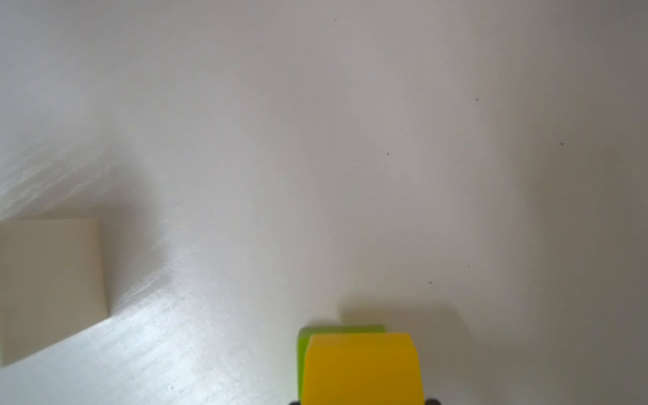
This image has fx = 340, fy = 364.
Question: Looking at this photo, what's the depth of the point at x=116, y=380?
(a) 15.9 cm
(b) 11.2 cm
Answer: b

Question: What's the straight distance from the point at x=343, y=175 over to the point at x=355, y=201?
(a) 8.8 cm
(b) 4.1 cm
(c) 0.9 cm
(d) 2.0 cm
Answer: c

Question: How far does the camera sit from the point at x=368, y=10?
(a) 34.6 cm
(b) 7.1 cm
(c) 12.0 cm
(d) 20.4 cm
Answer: c

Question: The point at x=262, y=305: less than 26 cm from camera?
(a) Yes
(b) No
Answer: a

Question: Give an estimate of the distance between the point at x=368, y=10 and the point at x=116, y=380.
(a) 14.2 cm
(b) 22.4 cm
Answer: a

